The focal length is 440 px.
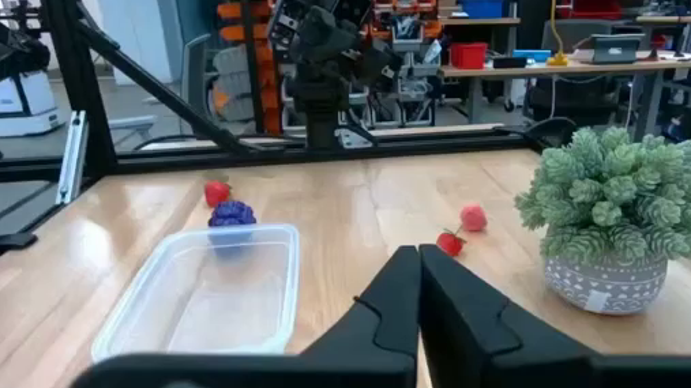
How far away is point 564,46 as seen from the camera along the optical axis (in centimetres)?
270.5

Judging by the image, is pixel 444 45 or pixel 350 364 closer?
pixel 350 364

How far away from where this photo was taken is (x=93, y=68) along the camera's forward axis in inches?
26.34

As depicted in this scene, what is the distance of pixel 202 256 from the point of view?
421mm

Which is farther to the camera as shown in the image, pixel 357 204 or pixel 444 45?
pixel 444 45

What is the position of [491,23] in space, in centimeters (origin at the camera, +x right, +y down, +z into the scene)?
(151.8, -177.5, 446.9)

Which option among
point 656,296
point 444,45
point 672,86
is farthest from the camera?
point 672,86

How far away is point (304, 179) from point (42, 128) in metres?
3.963

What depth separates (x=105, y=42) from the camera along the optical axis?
66.1 centimetres

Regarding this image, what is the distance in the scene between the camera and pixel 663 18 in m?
3.412

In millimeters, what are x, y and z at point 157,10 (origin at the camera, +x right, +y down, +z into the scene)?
(-1860, -1825, 4438)

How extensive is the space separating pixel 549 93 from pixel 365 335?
3.025 meters

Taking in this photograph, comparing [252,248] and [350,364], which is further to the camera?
[252,248]

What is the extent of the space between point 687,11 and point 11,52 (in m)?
4.436

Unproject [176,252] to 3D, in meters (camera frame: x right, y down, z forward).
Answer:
(-0.151, 0.052, 0.405)

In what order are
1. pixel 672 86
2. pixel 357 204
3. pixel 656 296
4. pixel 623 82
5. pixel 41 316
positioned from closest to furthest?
pixel 656 296
pixel 41 316
pixel 357 204
pixel 623 82
pixel 672 86

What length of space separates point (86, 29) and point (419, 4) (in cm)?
183.7

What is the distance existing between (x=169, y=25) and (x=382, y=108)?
10.272 feet

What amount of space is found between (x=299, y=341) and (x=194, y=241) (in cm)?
13.9

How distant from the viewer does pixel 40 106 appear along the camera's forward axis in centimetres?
372.5

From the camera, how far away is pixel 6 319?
0.391 meters

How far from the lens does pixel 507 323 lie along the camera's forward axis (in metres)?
0.064

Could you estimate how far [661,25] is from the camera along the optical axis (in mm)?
3467
